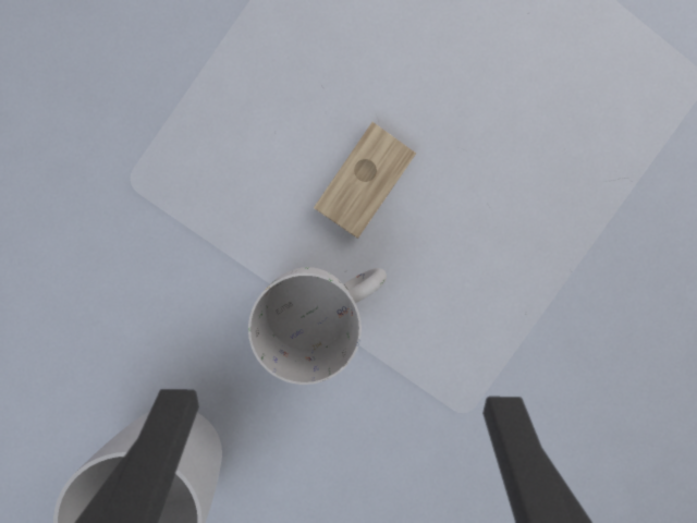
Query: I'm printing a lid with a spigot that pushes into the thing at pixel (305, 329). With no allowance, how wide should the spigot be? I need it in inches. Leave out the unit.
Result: 2.7
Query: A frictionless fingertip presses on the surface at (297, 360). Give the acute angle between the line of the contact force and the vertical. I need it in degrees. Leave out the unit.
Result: 88
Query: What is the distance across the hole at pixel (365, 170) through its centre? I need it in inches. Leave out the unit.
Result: 0.7
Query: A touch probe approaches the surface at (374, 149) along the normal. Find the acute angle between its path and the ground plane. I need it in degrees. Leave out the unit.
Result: 90
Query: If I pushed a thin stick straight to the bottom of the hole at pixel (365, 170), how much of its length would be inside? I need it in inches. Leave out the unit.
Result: 0.2
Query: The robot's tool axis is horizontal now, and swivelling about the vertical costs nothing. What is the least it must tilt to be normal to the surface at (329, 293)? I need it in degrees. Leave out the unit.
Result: 90
